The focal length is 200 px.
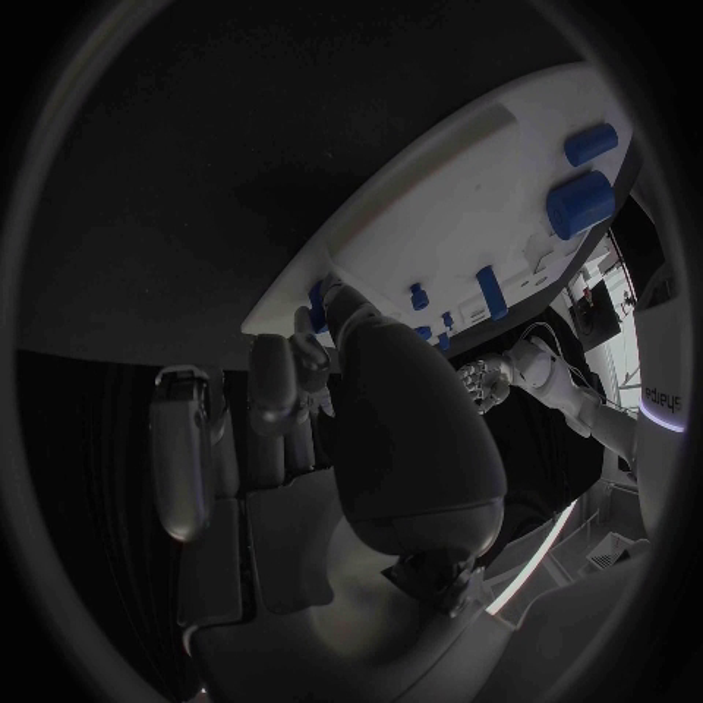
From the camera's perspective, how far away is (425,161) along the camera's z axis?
7.1 centimetres

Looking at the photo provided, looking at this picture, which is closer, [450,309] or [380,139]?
[380,139]

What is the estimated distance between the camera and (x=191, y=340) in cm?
15.6

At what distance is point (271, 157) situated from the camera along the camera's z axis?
6.5 cm

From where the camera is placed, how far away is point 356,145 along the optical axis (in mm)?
70

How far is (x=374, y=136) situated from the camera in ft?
0.220

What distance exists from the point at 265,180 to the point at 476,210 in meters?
0.111

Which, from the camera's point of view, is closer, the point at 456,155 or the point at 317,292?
the point at 456,155

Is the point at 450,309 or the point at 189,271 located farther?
the point at 450,309

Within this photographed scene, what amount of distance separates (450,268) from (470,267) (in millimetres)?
23

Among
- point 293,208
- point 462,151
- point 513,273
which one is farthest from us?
point 513,273

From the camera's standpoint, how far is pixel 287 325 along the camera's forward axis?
176 mm

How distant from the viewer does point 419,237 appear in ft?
0.330

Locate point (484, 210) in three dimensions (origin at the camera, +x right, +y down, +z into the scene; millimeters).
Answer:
(79, -65, 87)

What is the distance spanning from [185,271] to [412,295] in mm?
160

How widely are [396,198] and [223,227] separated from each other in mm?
88

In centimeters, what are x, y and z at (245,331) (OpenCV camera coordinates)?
(-9.3, -1.4, 16.6)

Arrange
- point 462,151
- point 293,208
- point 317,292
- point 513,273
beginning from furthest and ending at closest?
point 513,273
point 317,292
point 293,208
point 462,151

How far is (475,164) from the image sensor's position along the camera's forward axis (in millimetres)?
62

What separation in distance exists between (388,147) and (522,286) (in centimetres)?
27.7

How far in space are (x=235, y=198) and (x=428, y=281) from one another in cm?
13.9

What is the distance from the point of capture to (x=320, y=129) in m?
0.061

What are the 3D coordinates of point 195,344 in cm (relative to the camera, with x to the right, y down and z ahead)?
(-15.3, -0.5, 16.4)
